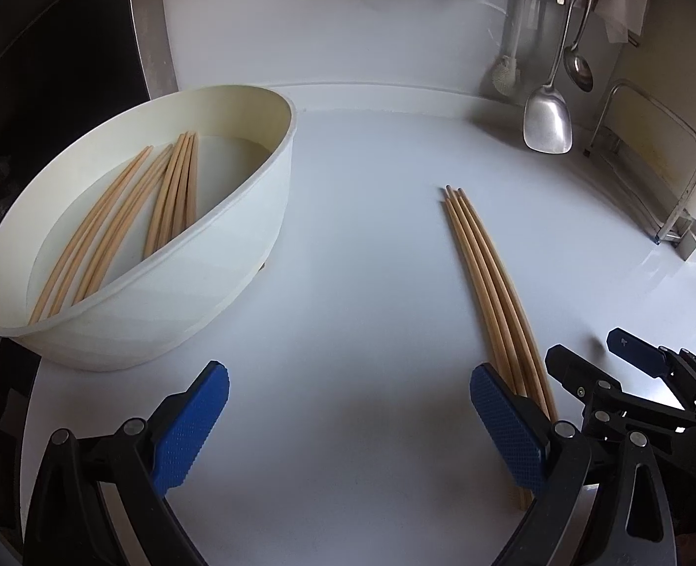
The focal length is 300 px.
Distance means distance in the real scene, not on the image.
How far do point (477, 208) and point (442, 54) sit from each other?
254mm

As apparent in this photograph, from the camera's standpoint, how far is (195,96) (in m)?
0.241

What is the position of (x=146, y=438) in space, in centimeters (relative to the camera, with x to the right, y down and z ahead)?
(-5.5, 4.2, 6.1)

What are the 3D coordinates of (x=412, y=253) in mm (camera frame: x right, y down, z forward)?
(46, -21, 211)

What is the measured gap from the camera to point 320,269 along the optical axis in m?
0.200

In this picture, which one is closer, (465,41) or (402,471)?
(402,471)

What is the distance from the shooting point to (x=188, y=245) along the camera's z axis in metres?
0.106

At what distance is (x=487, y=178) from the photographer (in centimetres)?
28.0

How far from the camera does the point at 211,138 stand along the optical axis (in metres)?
0.268

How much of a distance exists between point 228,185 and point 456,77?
0.351 meters

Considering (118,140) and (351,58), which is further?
(351,58)

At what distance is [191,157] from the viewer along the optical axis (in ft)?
0.788

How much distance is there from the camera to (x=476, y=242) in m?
0.215

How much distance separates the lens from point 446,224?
23.1cm

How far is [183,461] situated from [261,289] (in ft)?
0.429

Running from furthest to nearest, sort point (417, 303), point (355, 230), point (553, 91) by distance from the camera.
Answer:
point (553, 91) > point (355, 230) > point (417, 303)

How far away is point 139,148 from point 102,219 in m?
0.123

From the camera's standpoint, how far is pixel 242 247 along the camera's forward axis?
145 millimetres

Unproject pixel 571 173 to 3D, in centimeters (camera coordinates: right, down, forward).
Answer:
(30.9, -15.1, 31.6)

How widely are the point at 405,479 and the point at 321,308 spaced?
0.356 feet

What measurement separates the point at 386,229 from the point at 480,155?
7.51 inches

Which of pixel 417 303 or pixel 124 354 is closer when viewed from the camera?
pixel 124 354

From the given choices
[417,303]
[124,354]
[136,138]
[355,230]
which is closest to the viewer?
[124,354]
